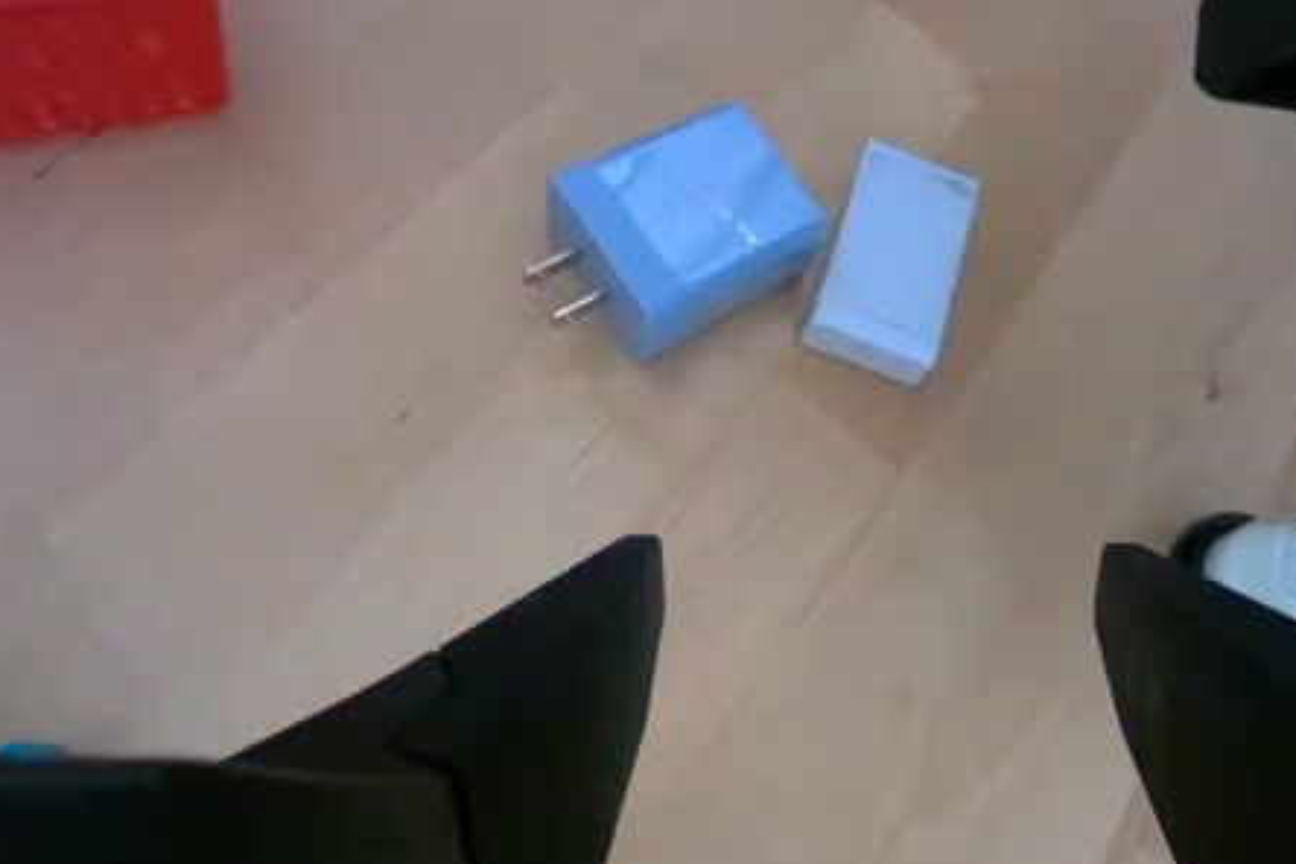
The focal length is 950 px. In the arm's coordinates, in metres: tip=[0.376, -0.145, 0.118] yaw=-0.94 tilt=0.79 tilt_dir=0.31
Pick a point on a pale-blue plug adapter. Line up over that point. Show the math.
Pale-blue plug adapter: pixel (684, 226)
Spot straight below the gripper: (671, 692)
Offset right in the picture ≈ -0.009 m
Offset up in the picture ≈ 0.105 m
Picture right, in the arm's axes = (cos(yaw), sin(yaw)) = (cos(-0.94), sin(-0.94)) = (0.590, -0.808)
Picture up, in the arm's axes = (-sin(yaw), cos(yaw)) = (0.808, 0.590)
Move = offset right * picture right + offset up * picture up = -0.009 * (0.590, -0.808) + 0.105 * (0.808, 0.590) = (0.080, 0.069) m
New position = tip + move = (0.376, -0.145) + (0.080, 0.069) = (0.456, -0.076) m
Distance to move = sqrt(0.080^2 + 0.069^2) = 0.106 m
Already lined up (within 0.02 m)? 0.106 >= 0.02, so no
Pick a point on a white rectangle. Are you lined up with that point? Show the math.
White rectangle: pixel (888, 261)
Spot straight below the gripper: (671, 692)
Offset right in the picture ≈ 0.050 m
Offset up in the picture ≈ 0.112 m
Picture right, in the arm's axes = (cos(yaw), sin(yaw)) = (cos(-0.94), sin(-0.94)) = (0.590, -0.808)
Picture up, in the arm's axes = (-sin(yaw), cos(yaw)) = (0.808, 0.590)
Move = offset right * picture right + offset up * picture up = 0.050 * (0.590, -0.808) + 0.112 * (0.808, 0.590) = (0.120, 0.026) m
New position = tip + move = (0.376, -0.145) + (0.120, 0.026) = (0.496, -0.119) m
Distance to move = sqrt(0.120^2 + 0.026^2) = 0.123 m
Lined up (within 0.02 m)? 0.123 >= 0.02, so no
